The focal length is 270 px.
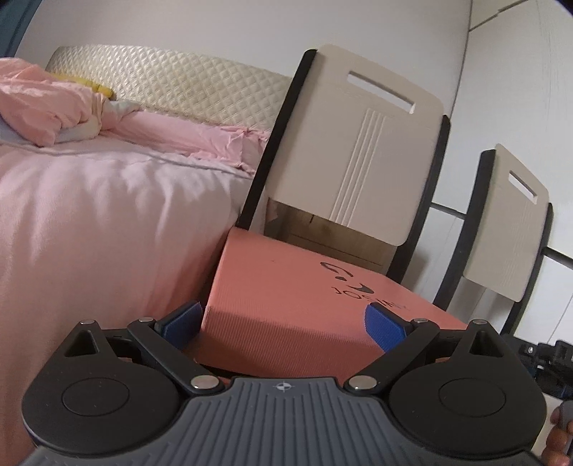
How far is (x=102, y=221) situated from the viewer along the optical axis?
0.161 m

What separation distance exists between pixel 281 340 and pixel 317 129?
1.346 ft

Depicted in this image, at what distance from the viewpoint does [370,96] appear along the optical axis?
1.439 ft

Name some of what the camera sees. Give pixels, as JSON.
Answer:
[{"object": "salmon-pink box", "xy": [286, 286]}]

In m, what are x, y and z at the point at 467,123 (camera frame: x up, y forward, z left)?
(0.596, 1.041, -0.944)

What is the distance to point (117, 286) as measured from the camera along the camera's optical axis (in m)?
0.138

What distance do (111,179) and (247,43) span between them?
4.360 feet

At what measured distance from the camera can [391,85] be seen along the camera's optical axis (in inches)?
17.19

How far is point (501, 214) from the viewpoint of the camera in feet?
1.542

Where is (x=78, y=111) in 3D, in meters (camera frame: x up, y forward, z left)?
(0.325, 0.470, 0.518)

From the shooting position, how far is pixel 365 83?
0.446 metres

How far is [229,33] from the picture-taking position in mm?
1107

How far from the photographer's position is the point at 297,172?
0.459 meters

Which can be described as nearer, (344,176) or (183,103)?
(344,176)

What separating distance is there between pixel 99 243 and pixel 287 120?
38.5cm

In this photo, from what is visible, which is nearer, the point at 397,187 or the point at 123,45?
the point at 397,187

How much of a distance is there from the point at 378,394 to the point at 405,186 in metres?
0.484

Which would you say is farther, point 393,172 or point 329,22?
point 329,22
